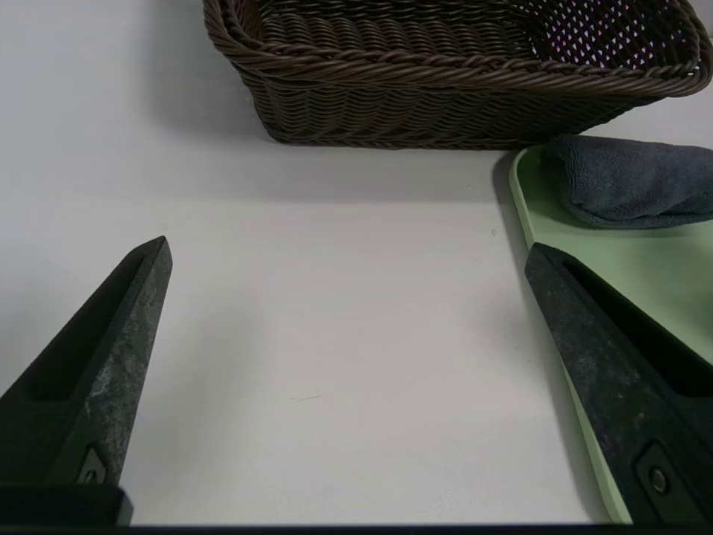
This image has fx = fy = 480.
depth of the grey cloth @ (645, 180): 12.5 in
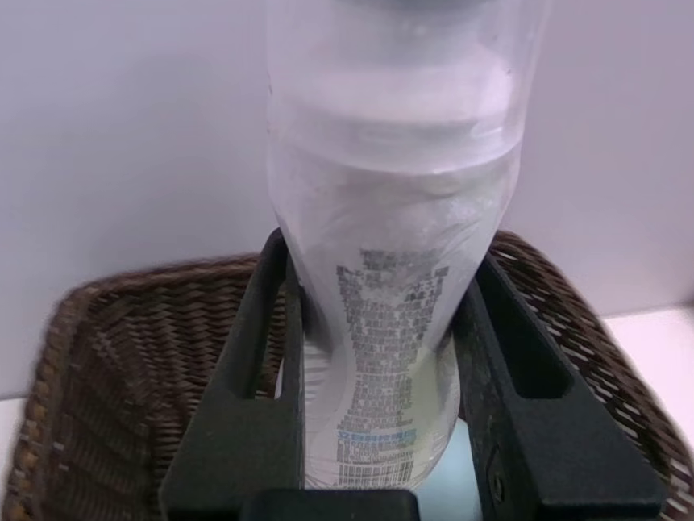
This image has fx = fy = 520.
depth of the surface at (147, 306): 12.2 in
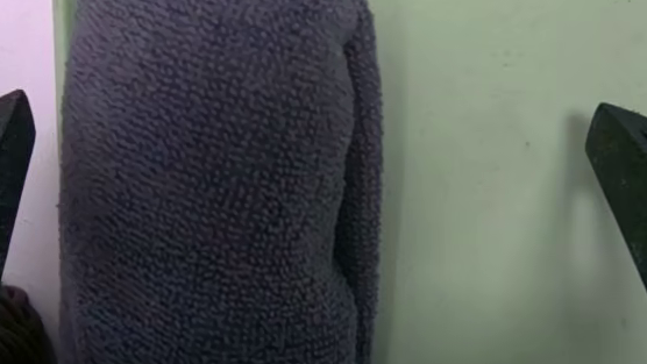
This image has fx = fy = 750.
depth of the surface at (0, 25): 6.6 in
